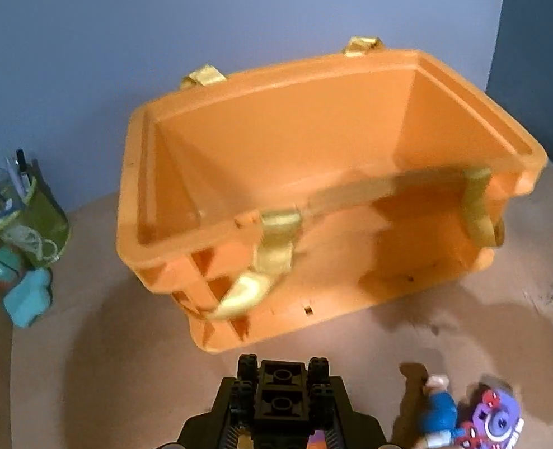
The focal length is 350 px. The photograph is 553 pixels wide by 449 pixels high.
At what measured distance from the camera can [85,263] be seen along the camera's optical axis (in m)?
0.383

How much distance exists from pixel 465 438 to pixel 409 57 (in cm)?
35.0

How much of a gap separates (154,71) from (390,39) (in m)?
0.299

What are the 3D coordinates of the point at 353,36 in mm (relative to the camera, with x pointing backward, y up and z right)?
(-381, 247, 96)

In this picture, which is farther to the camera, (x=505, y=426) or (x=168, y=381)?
(x=168, y=381)

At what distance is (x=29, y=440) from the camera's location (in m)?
0.237

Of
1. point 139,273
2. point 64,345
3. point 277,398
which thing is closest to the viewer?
point 277,398

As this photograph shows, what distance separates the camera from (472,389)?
0.222m

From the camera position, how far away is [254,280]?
0.206m

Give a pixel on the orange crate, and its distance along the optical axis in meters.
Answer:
[392, 200], 0.191 meters

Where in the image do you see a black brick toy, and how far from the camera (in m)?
(282, 407), 0.094 m

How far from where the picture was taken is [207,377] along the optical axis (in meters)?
0.271

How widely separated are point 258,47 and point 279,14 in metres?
0.051

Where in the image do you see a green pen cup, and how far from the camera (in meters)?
[26, 221], 0.347 meters

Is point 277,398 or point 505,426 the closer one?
point 277,398

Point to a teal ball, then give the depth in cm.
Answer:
(2, 264), 32.3 cm

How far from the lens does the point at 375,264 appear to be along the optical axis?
264mm

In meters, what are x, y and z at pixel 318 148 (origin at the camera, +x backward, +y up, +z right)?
(-0.366, 0.085, 0.045)

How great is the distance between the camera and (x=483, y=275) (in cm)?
28.6

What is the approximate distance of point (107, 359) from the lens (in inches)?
11.65

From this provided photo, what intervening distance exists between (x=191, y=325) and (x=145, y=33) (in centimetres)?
32.5
